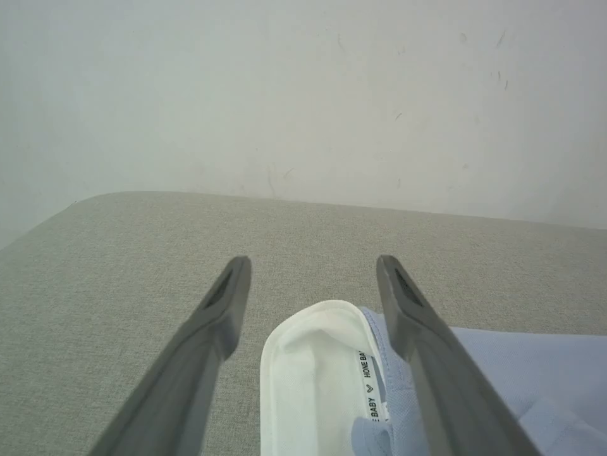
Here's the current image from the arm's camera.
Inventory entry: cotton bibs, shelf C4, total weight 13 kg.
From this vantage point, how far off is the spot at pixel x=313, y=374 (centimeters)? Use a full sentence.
The spot at pixel x=313, y=374 has a depth from the camera of 22.4 centimetres.
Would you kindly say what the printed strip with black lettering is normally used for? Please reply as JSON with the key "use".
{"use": "showing a brand name"}
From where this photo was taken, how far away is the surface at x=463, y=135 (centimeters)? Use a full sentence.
Relative to the camera, the surface at x=463, y=135 sits at a depth of 56.8 centimetres.
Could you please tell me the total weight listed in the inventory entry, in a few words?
13 kg
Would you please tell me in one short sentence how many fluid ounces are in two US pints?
There are 32 US fluid ounces in two US pints.
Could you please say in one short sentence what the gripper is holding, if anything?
The gripper's fingers are apart and do not appear to be holding anything.
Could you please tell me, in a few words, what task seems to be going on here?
Apparently handling a soft fabric item
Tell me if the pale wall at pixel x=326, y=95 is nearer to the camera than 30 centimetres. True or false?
False
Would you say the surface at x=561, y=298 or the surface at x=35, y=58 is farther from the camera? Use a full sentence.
In this photo, of the surface at x=561, y=298 and the surface at x=35, y=58, the more distant one is the surface at x=35, y=58.
